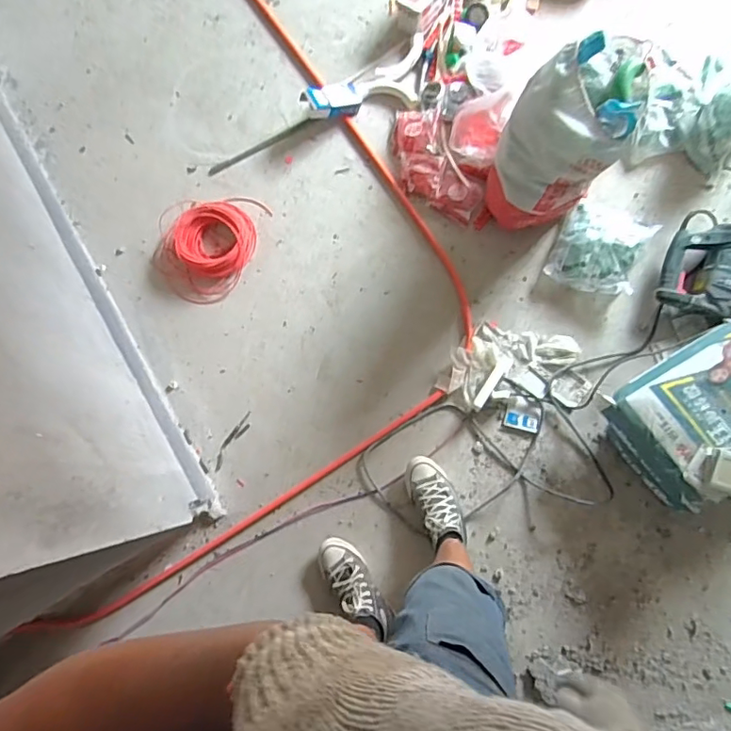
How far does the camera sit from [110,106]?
1710 millimetres

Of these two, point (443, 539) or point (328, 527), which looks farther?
point (328, 527)

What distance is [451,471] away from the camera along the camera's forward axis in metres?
1.389

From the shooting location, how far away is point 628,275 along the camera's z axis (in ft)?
4.729

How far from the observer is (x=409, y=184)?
60.64 inches

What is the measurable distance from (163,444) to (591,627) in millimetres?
1140

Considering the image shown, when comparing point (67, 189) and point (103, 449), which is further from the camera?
point (67, 189)

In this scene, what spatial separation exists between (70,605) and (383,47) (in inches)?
71.93

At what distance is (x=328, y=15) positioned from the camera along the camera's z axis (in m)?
1.705

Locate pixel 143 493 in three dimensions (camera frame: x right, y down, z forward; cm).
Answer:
(-45.2, 26.0, 107.6)

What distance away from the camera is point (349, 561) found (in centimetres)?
132.2

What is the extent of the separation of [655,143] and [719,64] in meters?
0.331

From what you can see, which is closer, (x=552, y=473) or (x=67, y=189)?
(x=552, y=473)

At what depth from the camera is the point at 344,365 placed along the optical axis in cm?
147.2

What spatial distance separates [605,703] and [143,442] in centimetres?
100.5

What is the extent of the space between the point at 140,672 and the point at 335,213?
4.672 ft

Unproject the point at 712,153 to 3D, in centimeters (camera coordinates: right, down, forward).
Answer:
(97.7, -59.8, 148.8)

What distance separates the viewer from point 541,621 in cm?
131.2

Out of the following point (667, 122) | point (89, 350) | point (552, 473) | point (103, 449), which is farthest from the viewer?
point (667, 122)

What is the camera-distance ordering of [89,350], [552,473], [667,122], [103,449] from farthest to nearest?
[667,122] → [552,473] → [89,350] → [103,449]

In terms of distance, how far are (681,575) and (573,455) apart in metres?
0.383

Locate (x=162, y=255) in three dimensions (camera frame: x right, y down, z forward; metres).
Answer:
(-0.603, -0.326, 1.571)

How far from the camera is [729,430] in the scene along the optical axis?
1195 mm
